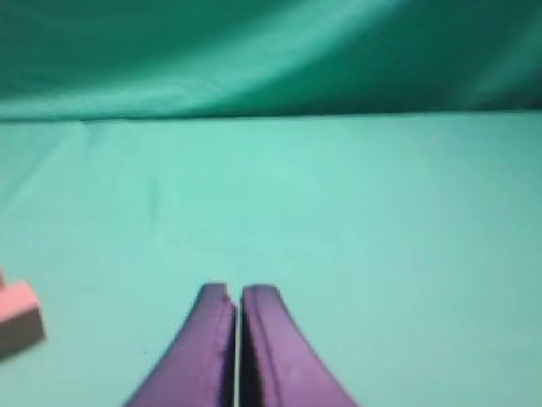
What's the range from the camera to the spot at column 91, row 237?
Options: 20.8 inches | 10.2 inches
20.8 inches
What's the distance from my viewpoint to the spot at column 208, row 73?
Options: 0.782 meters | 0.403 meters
0.782 meters
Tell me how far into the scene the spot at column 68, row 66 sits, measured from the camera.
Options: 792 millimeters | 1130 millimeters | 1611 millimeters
792 millimeters
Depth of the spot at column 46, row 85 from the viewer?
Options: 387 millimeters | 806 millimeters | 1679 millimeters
806 millimeters
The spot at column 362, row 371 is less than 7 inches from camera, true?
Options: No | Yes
No
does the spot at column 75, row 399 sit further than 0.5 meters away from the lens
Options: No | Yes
No
